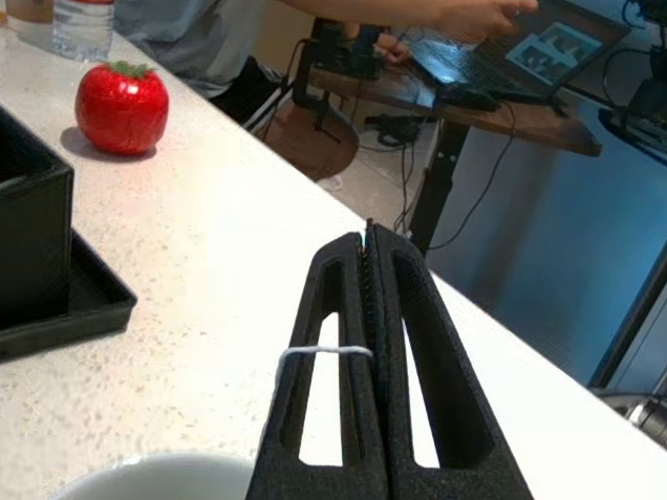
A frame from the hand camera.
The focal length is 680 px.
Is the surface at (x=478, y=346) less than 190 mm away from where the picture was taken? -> No.
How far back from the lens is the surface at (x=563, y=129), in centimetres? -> 118.0
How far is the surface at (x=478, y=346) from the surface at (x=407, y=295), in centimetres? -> 33.3
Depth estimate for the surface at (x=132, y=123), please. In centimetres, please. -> 54.5
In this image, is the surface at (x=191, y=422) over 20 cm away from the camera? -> Yes.
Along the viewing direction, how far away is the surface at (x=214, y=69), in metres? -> 1.264
